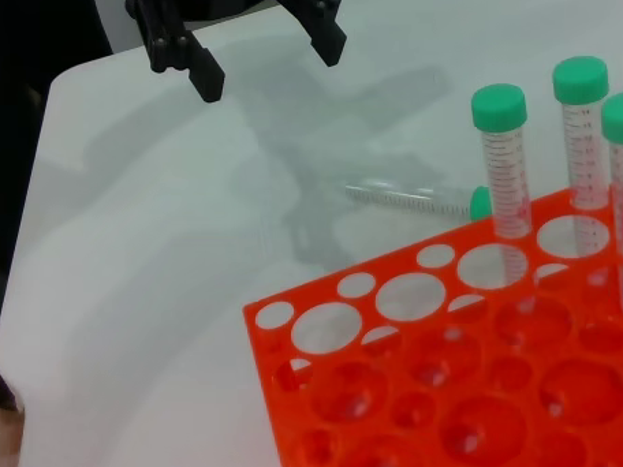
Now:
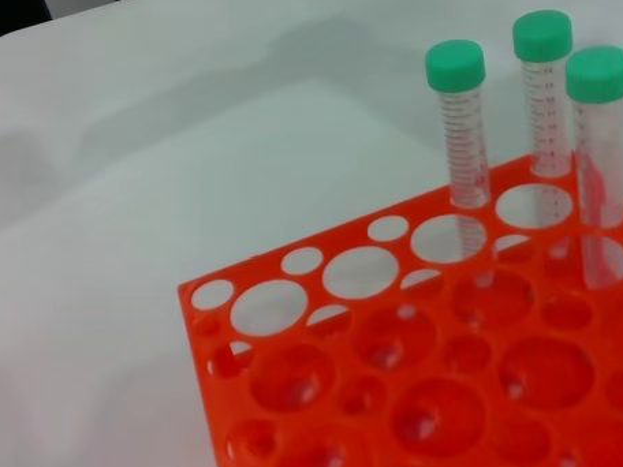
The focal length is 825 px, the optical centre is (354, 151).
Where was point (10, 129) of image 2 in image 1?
[79, 157]
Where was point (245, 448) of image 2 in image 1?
[304, 457]
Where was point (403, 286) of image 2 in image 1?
[450, 309]
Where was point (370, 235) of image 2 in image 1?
[419, 262]
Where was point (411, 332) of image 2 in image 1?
[457, 353]
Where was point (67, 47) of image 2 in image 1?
[131, 79]
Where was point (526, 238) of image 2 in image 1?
[565, 267]
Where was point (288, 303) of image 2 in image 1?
[344, 324]
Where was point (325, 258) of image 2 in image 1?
[378, 283]
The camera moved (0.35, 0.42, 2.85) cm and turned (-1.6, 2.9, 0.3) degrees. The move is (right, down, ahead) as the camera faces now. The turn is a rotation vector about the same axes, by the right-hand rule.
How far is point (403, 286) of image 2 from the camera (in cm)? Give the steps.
In image 1: (450, 309)
Lens distortion: small
Without the rotation = (450, 309) rotated by (1.6, -2.9, -0.3) degrees = (408, 284)
Parallax in x = 408 - 403 = 5 px, too small to triangulate
Depth by eye ~ 32.9 cm
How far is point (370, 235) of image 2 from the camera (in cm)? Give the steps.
In image 1: (419, 262)
Lens distortion: small
Without the rotation = (419, 262) rotated by (1.6, -2.9, -0.3) degrees = (377, 238)
Parallax in x = 377 - 370 = 7 px, too small to triangulate
Depth by eye ~ 33.6 cm
